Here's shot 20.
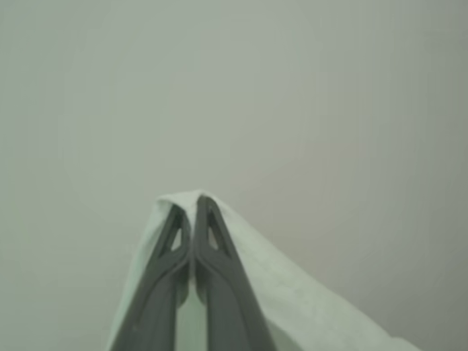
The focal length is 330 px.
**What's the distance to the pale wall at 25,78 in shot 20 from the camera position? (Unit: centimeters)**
31.1 cm

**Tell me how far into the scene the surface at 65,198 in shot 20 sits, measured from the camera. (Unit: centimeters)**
32.1 cm

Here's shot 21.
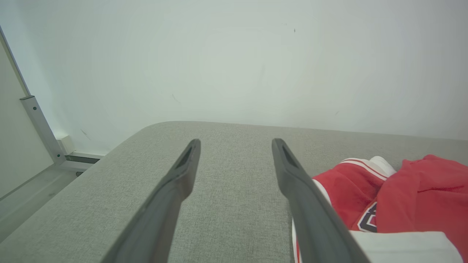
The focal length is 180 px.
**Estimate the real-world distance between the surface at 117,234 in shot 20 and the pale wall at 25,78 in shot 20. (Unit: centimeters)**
18.7 cm

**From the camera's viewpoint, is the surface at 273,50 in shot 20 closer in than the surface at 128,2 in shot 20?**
no

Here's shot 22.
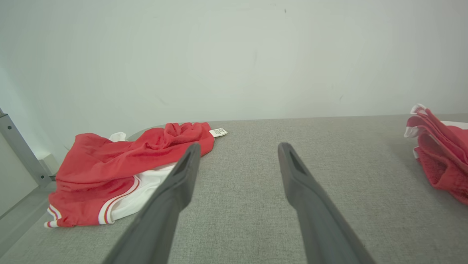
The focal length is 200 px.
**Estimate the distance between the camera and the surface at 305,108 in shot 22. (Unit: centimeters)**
63.9 cm

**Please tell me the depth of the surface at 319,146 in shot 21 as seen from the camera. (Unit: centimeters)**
37.8 cm

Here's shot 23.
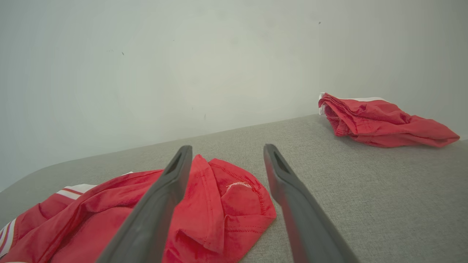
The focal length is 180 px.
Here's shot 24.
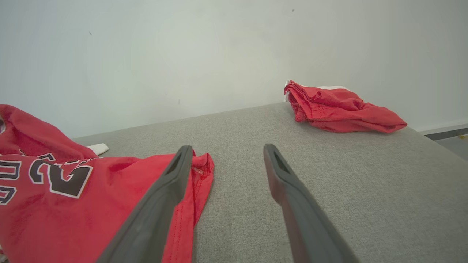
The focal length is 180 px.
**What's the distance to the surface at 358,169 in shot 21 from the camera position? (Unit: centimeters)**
24.6 cm

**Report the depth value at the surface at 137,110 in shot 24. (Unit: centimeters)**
60.8 cm

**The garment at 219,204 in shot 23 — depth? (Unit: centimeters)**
20.1 cm

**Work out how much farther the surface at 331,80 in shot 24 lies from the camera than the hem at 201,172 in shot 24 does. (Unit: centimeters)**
34.8 cm

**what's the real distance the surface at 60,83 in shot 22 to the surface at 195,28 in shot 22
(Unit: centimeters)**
51.9 cm

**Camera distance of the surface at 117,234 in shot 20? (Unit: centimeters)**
34.4 cm

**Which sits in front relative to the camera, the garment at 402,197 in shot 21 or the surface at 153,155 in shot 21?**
the garment at 402,197 in shot 21

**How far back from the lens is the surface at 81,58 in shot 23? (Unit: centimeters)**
54.2 cm

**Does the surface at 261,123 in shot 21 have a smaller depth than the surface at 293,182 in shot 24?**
no

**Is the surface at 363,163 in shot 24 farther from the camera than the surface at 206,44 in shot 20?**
no

